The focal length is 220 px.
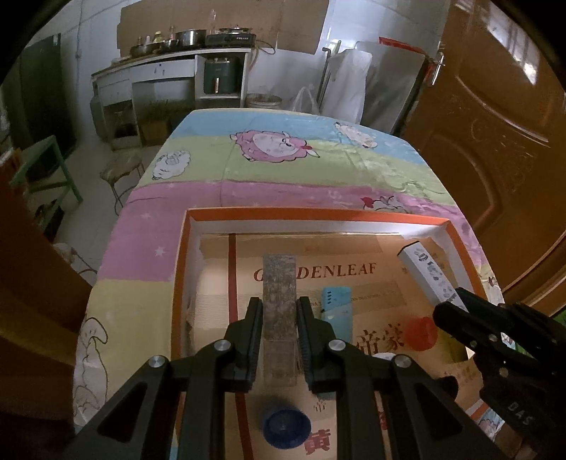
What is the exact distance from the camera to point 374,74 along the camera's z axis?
111.1 cm

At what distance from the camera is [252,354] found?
0.08 m

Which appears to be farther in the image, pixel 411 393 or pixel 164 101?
pixel 164 101

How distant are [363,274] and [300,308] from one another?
100 millimetres

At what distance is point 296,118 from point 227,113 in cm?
14.1

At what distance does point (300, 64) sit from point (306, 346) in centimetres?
198.0

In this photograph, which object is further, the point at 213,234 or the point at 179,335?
the point at 213,234

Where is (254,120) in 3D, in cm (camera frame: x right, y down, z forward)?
(-4.9, -24.0, 35.9)

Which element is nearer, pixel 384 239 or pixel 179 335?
pixel 179 335

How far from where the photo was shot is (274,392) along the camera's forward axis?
119mm

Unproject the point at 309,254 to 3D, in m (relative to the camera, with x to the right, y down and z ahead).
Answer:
(0.025, 0.006, 0.190)

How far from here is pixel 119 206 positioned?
1005mm

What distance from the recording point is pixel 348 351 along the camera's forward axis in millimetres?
74

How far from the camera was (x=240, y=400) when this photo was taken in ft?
0.37

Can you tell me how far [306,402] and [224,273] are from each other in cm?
11.6

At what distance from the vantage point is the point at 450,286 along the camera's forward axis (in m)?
0.12

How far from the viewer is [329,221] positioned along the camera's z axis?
196 millimetres
